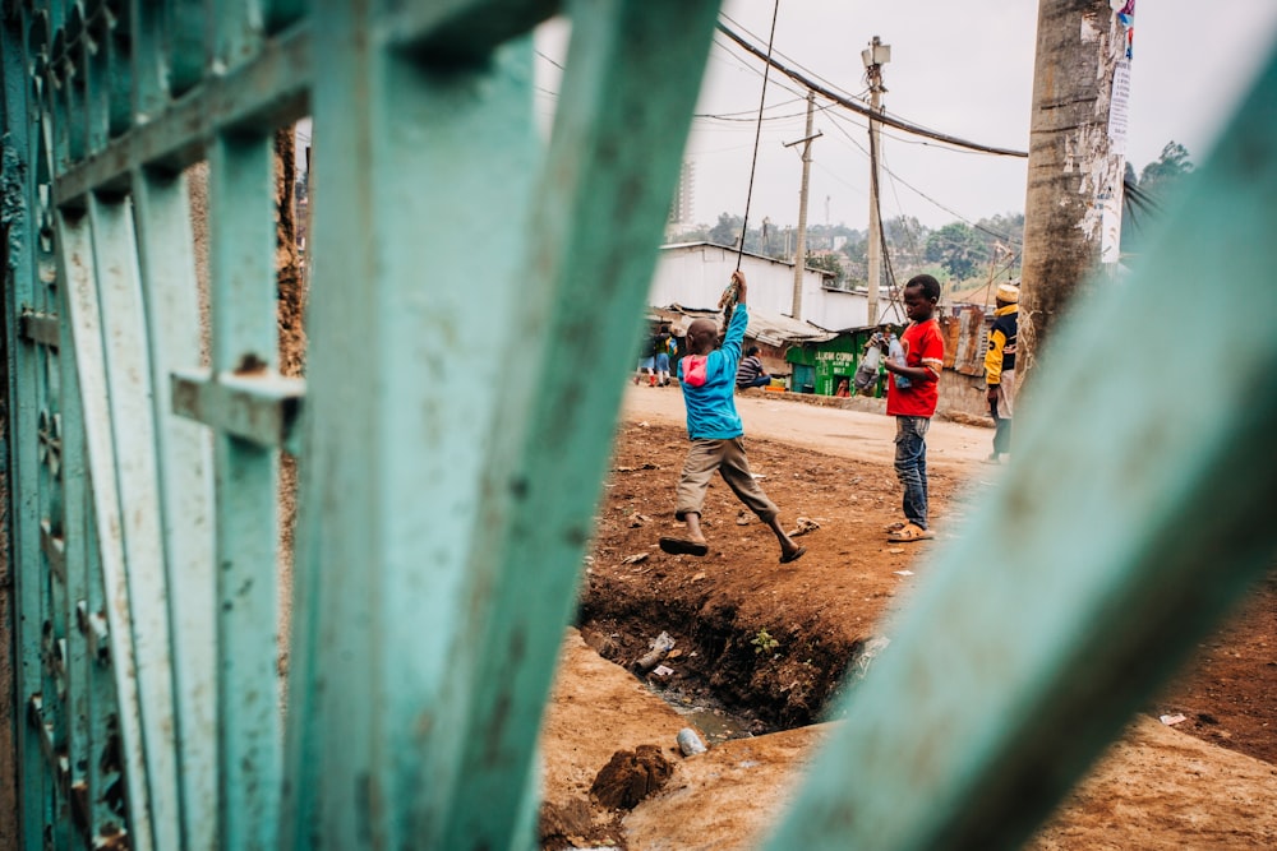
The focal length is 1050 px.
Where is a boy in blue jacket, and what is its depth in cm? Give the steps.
Location: (717, 433)
Endpoints: (709, 550), (732, 274)
Apparent size = √((732 − 709)² + (550 − 274)²) = 277 px
Physical size ≈ 131.2 cm
Depth = focal length × physical size / apparent size = 1050 × 131.2 / 277 = 497.3 cm
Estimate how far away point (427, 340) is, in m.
1.493
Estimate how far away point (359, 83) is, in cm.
147.9
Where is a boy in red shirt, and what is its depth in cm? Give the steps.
Location: (916, 402)
Endpoints: (908, 540), (923, 274)
Apparent size = √((923 − 908)² + (540 − 274)²) = 266 px
Physical size ≈ 120.1 cm
Depth = focal length × physical size / apparent size = 1050 × 120.1 / 266 = 474.1 cm
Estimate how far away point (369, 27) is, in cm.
147.5
